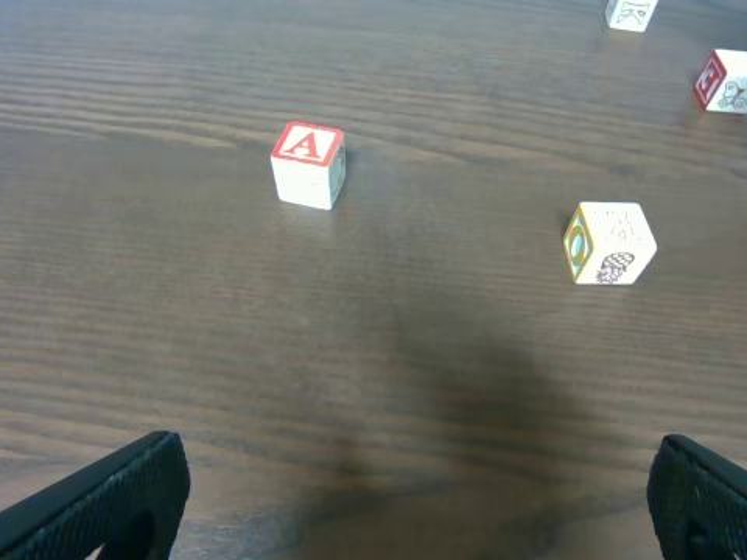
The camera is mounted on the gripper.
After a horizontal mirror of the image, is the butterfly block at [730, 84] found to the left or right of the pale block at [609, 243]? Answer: Left
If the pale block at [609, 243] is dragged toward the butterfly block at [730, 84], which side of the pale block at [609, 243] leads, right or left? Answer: Right
